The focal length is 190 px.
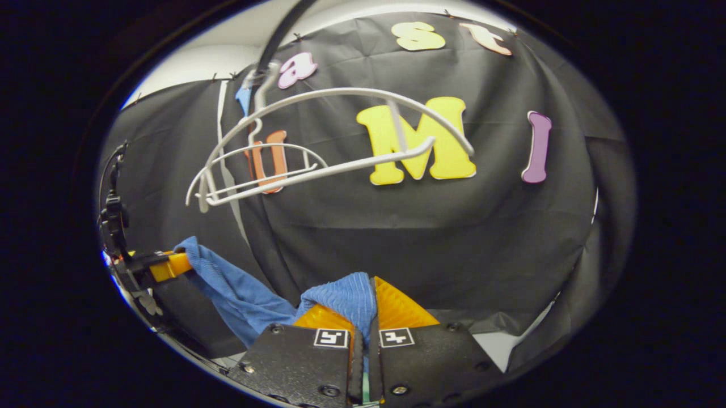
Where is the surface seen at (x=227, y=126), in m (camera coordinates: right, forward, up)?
(-0.834, 0.750, 0.569)

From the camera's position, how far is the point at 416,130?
0.495 meters

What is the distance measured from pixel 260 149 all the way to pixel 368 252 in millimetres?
742

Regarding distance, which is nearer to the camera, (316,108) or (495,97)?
(495,97)

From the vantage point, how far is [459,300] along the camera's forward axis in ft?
2.244

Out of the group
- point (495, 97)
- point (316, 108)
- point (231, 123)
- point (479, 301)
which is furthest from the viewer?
point (231, 123)

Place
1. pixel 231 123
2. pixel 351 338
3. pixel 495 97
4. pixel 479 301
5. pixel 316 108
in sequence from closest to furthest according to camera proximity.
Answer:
pixel 351 338 < pixel 495 97 < pixel 316 108 < pixel 479 301 < pixel 231 123

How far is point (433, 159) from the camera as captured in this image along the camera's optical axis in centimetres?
51.4

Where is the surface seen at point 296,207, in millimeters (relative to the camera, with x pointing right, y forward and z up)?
(-296, 748, 7)

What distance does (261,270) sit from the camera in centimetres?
91.7

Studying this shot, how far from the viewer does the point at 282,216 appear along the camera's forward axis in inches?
31.27

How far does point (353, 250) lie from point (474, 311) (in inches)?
30.46

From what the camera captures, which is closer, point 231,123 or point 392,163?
point 392,163

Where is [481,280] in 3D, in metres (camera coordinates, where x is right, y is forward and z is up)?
(0.513, 0.617, -0.360)

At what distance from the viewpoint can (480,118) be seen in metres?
0.412

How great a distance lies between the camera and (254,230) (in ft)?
2.974

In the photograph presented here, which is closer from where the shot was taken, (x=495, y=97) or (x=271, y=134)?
(x=495, y=97)

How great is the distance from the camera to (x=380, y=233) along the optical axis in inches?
25.85

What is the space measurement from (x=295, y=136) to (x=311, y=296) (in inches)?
28.21

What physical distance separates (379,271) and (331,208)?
0.357 m

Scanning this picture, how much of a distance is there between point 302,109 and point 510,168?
2.618 ft

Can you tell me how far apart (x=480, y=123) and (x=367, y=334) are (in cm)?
62.0

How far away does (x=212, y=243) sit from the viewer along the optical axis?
669mm
